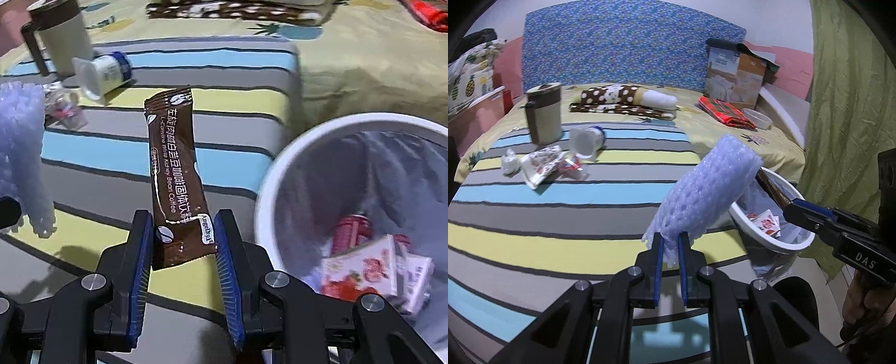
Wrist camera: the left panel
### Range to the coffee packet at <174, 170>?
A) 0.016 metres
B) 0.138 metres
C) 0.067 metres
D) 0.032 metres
B) 0.138 metres

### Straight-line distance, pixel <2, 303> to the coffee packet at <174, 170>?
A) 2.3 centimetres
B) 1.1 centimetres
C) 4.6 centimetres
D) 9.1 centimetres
D) 9.1 centimetres

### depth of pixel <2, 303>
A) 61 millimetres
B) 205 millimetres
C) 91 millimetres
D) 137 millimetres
A) 61 millimetres

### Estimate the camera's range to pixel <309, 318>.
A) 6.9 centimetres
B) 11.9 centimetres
A) 6.9 centimetres

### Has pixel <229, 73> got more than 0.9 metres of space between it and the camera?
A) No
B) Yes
A) No

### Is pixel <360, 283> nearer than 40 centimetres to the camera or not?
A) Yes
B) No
A) Yes

